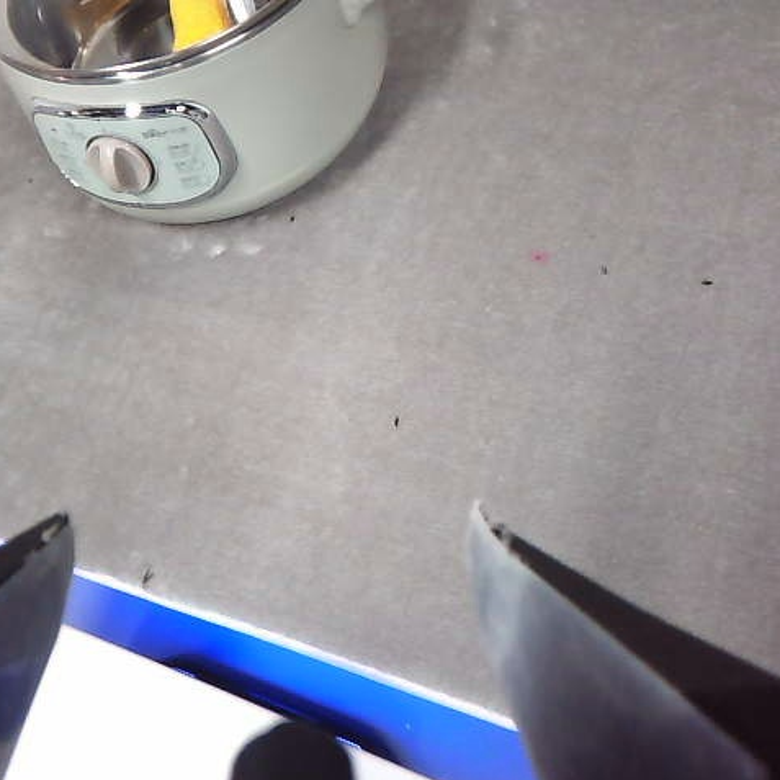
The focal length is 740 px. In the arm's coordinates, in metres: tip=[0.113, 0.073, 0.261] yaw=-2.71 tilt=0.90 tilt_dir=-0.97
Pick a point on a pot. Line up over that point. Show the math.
Pot: pixel (190, 123)
Where the gripper would land: (389, 699)
Offset right in the picture: about -0.079 m
Offset up in the picture: about 0.275 m
Picture right, in the arm's axes = (cos(yaw), sin(yaw)) = (cos(-2.71), sin(-2.71)) = (-0.908, -0.418)
Picture up, in the arm's axes = (-sin(yaw), cos(yaw)) = (0.418, -0.908)
Move = offset right * picture right + offset up * picture up = -0.079 * (-0.908, -0.418) + 0.275 * (0.418, -0.908) = (0.187, -0.217) m
New position = tip + move = (0.113, 0.073) + (0.187, -0.217) = (0.300, -0.144) m
Distance to move = sqrt(0.187^2 + (-0.217)^2) = 0.286 m
Lined up before moving (within 0.02 m)? 0.286 >= 0.02, so no
